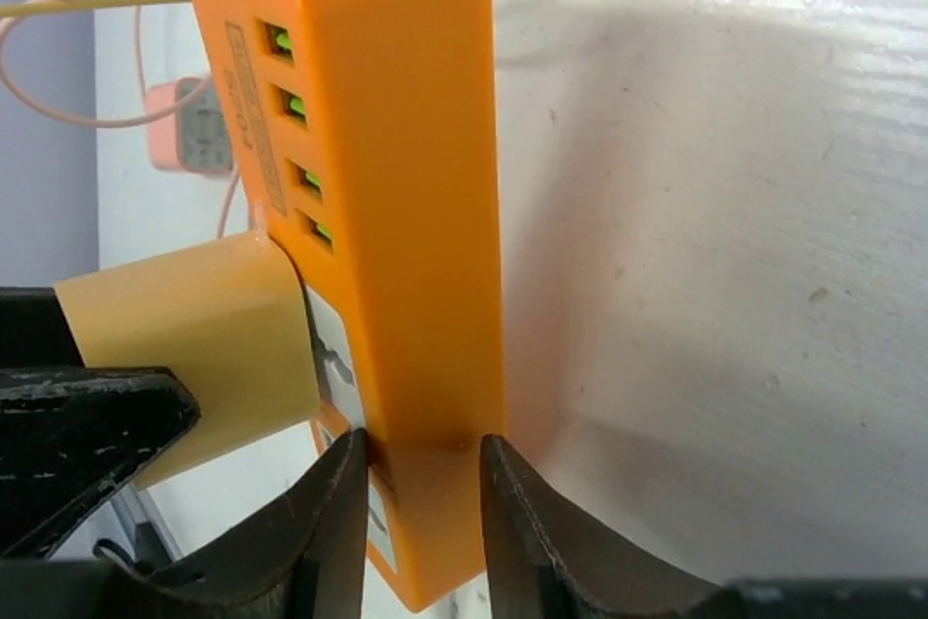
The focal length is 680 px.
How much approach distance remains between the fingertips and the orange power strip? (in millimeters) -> Still 9mm.
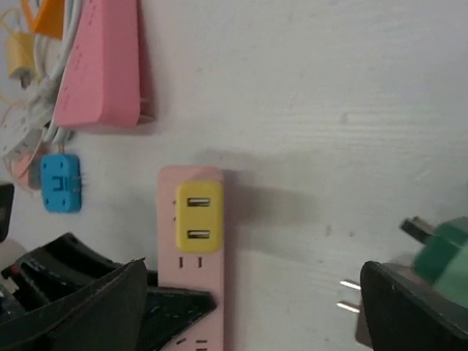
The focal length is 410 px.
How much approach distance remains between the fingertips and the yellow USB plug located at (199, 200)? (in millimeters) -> Still 70mm.
